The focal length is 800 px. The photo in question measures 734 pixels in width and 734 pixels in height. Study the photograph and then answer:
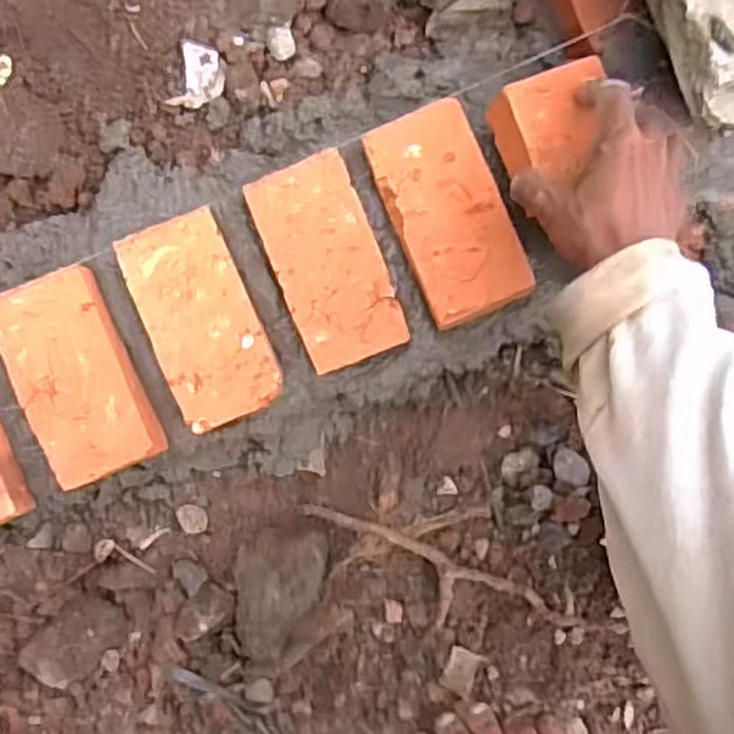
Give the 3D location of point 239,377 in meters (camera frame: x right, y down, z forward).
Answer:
(-0.097, 0.009, 0.590)

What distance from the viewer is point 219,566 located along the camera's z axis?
2.148ft

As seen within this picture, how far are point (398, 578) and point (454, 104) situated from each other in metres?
0.36

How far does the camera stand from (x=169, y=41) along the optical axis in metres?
0.58

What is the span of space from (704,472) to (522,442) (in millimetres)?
314

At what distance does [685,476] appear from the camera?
1.133 feet

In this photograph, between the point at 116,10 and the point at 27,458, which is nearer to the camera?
the point at 116,10

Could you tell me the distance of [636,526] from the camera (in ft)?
1.13

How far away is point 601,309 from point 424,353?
213 millimetres

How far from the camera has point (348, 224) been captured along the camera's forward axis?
0.60m

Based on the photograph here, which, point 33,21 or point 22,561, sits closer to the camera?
point 33,21

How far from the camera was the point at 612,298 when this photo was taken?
43.1 cm

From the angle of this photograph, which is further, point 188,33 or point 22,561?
point 22,561

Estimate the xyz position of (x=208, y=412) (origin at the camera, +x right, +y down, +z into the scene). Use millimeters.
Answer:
(-120, 35, 592)

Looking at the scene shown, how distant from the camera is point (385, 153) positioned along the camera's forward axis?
1.980ft

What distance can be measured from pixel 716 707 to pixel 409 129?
1.463ft

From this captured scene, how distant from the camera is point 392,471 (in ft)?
2.15

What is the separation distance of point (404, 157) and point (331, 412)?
0.687 ft

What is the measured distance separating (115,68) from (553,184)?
0.33 metres

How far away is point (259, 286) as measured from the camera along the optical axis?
2.032 feet

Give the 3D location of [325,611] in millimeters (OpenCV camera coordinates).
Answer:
(-34, 193, 619)
